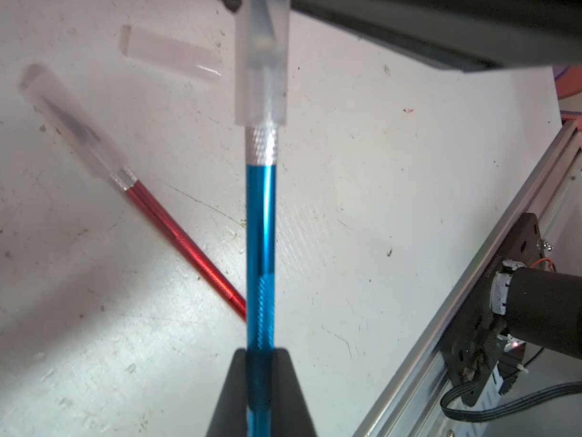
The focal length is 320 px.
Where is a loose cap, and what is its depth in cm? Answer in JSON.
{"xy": [171, 52], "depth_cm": 14.3}
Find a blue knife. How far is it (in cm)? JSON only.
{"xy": [259, 228], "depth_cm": 8.5}
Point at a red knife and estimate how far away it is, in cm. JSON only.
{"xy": [185, 248], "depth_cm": 14.4}
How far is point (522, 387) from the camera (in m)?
0.344
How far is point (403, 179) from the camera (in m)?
0.236
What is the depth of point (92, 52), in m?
0.127
